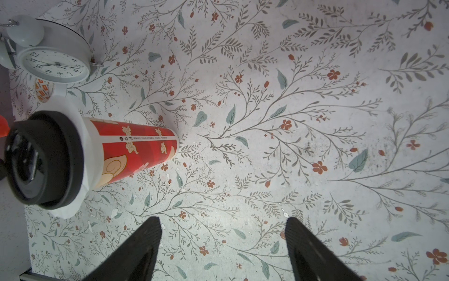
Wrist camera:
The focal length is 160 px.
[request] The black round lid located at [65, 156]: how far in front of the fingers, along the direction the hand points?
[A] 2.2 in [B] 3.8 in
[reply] A
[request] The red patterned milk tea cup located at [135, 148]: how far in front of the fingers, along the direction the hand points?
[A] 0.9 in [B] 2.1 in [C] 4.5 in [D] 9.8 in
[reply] C
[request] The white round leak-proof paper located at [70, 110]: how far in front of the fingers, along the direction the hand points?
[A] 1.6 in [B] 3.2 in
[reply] B
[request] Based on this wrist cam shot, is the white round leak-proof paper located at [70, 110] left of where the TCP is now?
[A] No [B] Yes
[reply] B
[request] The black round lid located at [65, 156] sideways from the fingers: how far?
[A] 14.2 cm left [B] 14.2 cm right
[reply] A
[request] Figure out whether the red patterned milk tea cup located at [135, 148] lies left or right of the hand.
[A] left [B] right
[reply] A
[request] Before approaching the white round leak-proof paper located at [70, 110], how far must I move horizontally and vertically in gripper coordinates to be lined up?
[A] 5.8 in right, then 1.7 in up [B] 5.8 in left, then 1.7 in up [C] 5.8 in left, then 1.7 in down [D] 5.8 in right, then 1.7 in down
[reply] B
